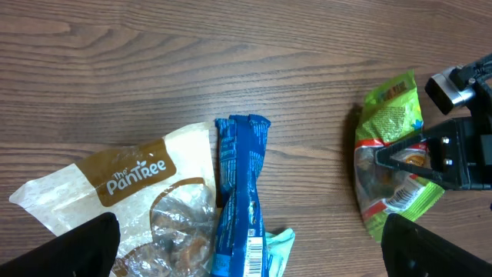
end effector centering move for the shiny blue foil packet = 0.006m to the left, 0.117m down
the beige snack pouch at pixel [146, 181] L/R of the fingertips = left
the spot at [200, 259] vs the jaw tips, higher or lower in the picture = lower
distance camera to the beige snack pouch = 0.228m
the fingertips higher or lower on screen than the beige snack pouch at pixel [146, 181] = lower
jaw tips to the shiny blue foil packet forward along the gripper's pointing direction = 0.084m
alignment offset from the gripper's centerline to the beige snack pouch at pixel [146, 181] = 0.092m to the left, 0.063m down
